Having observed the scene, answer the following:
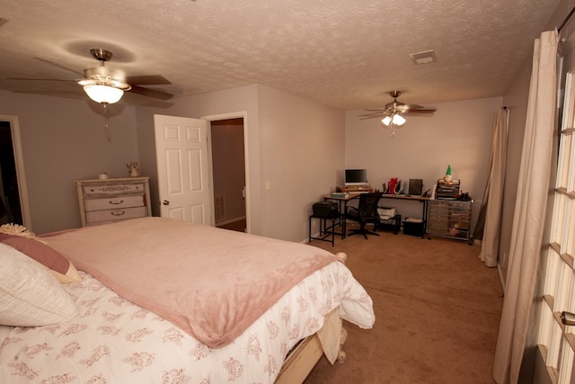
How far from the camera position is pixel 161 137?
345cm

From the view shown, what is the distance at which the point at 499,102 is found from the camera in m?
4.41

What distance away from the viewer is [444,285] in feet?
10.2

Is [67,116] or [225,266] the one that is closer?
[225,266]

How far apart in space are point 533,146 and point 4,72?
463cm

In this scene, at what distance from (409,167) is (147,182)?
4.75 meters

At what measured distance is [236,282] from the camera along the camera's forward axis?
139 centimetres

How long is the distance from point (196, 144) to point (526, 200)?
364cm

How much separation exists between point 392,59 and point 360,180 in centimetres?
307

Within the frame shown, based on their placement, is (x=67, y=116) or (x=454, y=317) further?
(x=67, y=116)

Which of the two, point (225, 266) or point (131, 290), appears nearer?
point (131, 290)

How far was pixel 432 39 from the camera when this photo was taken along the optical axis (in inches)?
85.8

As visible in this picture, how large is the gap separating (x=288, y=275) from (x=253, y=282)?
0.21m

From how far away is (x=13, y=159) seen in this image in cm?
389

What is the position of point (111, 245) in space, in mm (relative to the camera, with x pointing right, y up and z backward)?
(-1302, -393, -2002)

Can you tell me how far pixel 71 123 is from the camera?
404 cm

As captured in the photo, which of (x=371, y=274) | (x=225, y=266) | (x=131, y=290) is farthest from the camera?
(x=371, y=274)

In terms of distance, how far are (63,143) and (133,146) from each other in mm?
1030

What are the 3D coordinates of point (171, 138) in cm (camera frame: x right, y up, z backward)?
(-153, 71, -356)

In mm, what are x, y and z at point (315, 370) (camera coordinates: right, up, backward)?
(199, -1255, -1896)

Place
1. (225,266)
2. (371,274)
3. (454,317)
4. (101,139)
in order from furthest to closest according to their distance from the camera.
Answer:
(101,139), (371,274), (454,317), (225,266)

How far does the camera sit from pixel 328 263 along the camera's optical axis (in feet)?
5.83

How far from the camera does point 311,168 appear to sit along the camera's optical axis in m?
4.70
